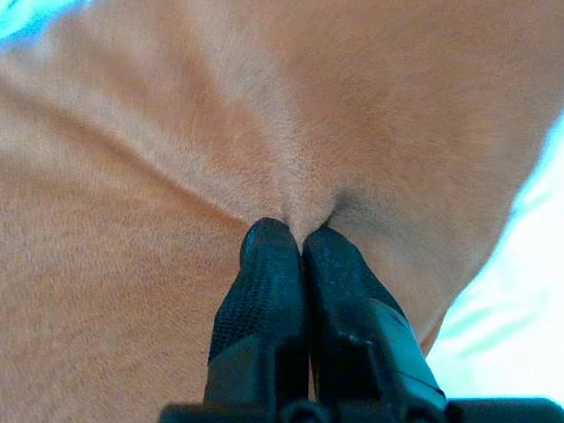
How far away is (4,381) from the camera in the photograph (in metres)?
0.10

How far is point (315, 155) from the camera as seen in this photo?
9.6 cm

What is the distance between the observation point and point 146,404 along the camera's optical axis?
0.305ft

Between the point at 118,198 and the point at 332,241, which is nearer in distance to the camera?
the point at 332,241

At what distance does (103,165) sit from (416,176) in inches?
3.46

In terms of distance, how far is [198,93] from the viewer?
4.29 inches

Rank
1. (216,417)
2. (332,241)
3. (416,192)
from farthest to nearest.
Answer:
(416,192)
(332,241)
(216,417)

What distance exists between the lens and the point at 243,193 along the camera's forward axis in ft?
0.34

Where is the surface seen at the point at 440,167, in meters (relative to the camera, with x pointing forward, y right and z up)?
(0.106, 0.043, 0.012)

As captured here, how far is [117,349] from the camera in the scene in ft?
0.33

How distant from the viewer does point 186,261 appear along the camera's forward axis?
0.11 meters

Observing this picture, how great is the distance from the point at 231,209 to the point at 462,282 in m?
0.07

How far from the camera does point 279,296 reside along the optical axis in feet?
0.22

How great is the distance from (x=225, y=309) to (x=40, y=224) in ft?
0.25

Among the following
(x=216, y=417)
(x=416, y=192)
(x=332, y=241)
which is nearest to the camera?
(x=216, y=417)

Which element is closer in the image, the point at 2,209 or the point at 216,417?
the point at 216,417

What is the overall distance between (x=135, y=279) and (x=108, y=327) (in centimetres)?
1.4

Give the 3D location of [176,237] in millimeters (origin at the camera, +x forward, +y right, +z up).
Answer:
(108, -29, -7)

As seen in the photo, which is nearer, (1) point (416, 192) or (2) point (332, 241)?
(2) point (332, 241)

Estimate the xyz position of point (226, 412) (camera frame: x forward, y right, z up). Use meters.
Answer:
(0.054, -0.008, -0.028)

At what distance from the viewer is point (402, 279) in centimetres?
10.7

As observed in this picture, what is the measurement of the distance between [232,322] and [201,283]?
0.141 feet
